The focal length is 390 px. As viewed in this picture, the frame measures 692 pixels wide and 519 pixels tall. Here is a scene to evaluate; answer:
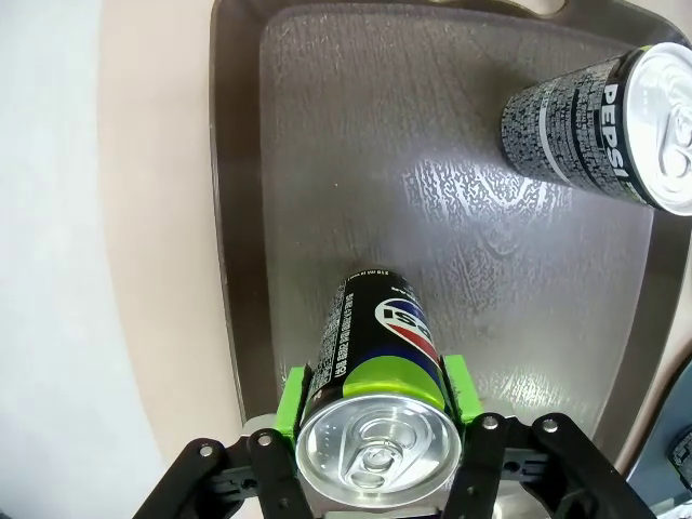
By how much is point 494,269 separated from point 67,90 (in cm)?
28.8

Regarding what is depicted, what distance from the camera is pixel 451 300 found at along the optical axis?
223mm

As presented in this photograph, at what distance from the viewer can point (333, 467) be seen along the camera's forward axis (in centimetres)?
11.2

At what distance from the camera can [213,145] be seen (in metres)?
0.170

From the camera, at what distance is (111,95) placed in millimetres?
182

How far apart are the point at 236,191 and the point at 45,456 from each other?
1.282ft

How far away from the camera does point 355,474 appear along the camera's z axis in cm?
11.2

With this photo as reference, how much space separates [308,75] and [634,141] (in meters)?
0.155

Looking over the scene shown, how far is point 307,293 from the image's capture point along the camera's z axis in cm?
22.3

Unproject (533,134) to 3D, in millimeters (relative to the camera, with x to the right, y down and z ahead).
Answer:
(75, -60, 143)

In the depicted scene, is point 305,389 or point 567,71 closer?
point 305,389

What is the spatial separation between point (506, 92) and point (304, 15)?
0.113 m

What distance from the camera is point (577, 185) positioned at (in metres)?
0.132

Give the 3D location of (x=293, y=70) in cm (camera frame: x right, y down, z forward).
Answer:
(-3.1, -10.7, 18.0)

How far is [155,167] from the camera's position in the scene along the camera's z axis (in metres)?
0.198

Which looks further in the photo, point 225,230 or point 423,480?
point 225,230

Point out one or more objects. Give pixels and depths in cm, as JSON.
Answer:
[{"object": "dark green-marked drink can", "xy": [378, 346], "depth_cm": 12.6}]

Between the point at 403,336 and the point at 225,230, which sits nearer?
the point at 403,336
